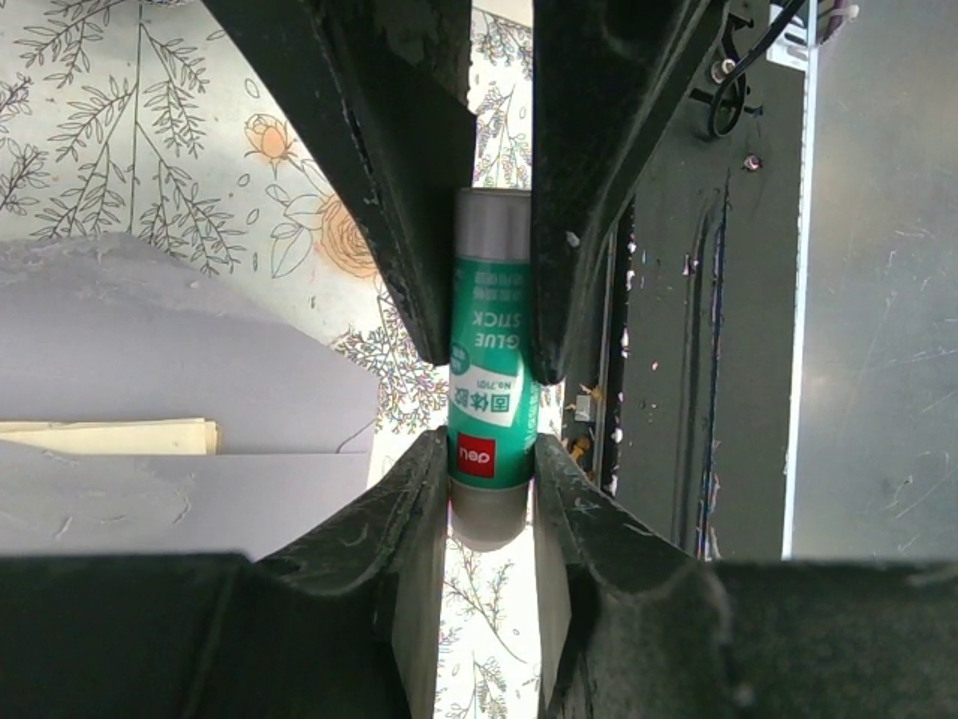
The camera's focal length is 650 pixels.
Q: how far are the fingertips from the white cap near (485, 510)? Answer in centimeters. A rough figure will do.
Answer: 2
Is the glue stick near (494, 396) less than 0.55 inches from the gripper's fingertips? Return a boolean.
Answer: False
